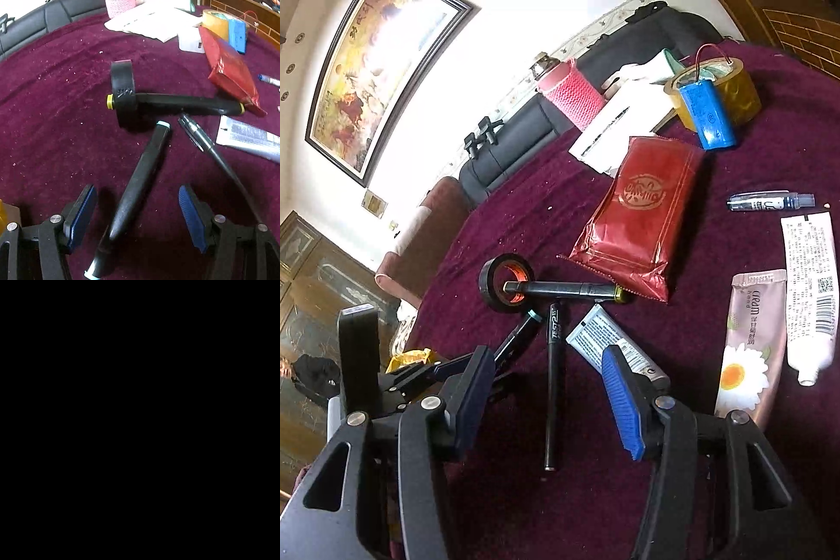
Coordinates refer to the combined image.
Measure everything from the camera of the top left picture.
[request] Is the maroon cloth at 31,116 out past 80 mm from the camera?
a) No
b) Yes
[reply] b
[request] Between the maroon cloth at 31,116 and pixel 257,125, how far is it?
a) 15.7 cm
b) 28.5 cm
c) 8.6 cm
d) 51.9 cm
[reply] b
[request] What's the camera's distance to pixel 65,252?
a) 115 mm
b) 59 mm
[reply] b
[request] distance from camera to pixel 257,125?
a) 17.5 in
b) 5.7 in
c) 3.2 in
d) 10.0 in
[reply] b
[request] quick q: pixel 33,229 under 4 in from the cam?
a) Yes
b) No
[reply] a
